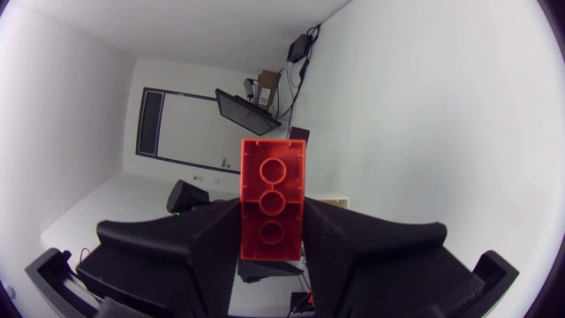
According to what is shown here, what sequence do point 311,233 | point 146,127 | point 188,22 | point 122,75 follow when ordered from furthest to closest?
point 146,127
point 122,75
point 188,22
point 311,233

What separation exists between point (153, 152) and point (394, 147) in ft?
9.895

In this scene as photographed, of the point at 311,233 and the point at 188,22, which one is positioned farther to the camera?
the point at 188,22

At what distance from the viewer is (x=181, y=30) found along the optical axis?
1.202 metres

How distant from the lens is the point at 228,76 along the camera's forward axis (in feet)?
8.418

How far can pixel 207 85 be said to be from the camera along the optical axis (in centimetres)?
253.2

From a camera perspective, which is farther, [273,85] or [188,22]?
[273,85]

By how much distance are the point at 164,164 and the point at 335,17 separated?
9.269ft

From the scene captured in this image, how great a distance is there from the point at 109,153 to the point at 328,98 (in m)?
2.856

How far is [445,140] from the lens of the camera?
234mm

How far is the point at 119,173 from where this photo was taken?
2.396 meters

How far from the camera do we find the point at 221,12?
90.4 centimetres

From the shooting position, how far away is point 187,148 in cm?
265.9

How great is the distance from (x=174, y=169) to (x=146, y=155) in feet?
1.660

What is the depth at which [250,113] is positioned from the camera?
1067mm

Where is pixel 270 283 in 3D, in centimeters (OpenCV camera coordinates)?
(-3.4, 101.8, 126.8)

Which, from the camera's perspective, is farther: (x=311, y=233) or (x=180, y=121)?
(x=180, y=121)

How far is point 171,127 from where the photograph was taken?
256.1 cm

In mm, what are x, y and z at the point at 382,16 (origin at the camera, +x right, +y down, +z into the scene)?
(291, -358, 398)

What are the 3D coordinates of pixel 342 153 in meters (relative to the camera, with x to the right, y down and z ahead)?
(0.189, 0.013, 0.539)

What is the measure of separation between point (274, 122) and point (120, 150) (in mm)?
2700

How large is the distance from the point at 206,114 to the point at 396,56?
2569mm

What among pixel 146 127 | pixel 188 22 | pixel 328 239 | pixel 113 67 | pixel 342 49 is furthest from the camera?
pixel 146 127
